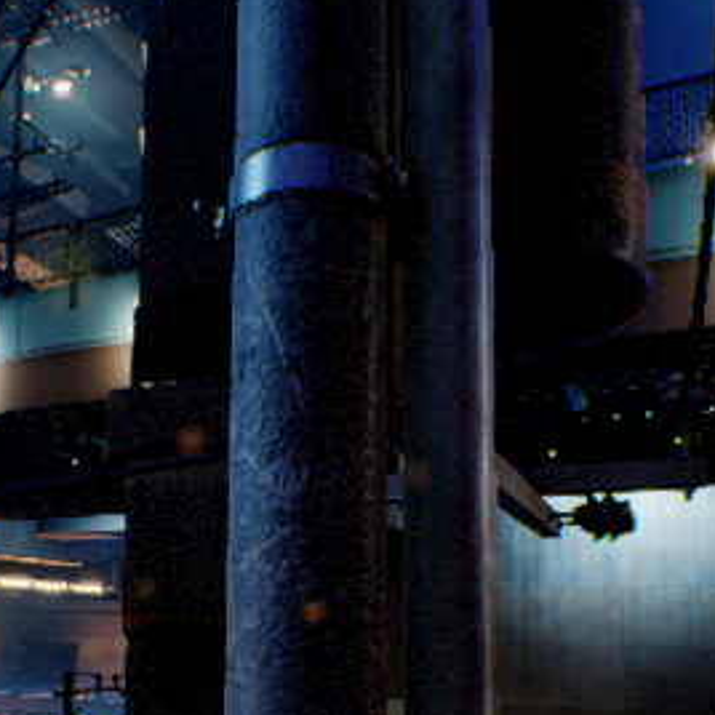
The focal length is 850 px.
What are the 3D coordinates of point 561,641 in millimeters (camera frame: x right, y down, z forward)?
(5061, 7147, 20928)

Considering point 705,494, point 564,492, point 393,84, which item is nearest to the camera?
point 393,84

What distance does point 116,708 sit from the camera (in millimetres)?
37221

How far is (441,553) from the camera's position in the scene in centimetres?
111

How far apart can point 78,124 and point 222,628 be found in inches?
1015

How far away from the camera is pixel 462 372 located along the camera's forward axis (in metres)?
1.19

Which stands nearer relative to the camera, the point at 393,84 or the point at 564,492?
the point at 393,84

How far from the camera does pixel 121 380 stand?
16.8 metres

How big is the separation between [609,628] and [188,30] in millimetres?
16093

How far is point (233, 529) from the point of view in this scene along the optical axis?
41.0 inches

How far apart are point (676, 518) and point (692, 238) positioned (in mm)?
9389

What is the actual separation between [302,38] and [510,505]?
164 cm

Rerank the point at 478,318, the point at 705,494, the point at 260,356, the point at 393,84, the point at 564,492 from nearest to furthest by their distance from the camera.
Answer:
1. the point at 260,356
2. the point at 478,318
3. the point at 393,84
4. the point at 564,492
5. the point at 705,494

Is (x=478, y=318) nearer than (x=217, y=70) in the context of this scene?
Yes

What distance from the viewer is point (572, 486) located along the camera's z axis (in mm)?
2839

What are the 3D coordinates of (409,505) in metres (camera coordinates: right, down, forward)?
(0.07, 0.21, 1.16)

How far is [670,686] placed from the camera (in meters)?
19.9

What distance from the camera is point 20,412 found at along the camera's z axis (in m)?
17.6

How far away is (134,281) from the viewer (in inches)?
683

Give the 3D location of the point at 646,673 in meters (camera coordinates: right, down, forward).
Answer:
(6.88, 7.61, 20.10)

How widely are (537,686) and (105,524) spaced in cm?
1416

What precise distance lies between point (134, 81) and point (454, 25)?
3376 centimetres
